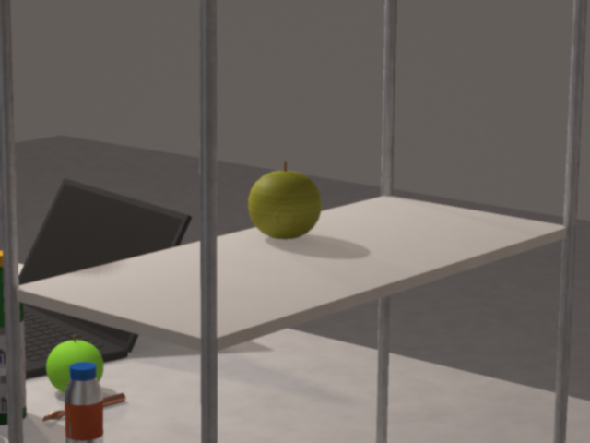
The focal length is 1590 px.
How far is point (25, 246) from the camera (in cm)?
575.0
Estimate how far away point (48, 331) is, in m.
2.224
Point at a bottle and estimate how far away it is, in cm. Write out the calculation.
Location: (83, 405)
Endpoints: (64, 402), (102, 402)
Apparent size = 102 - 64 = 38 px
Actual size ≈ 4.2 cm
Distance = focal length * actual size / apparent size = 1590 * 4.2 / 38 = 175.7 cm
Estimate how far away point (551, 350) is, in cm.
457.4
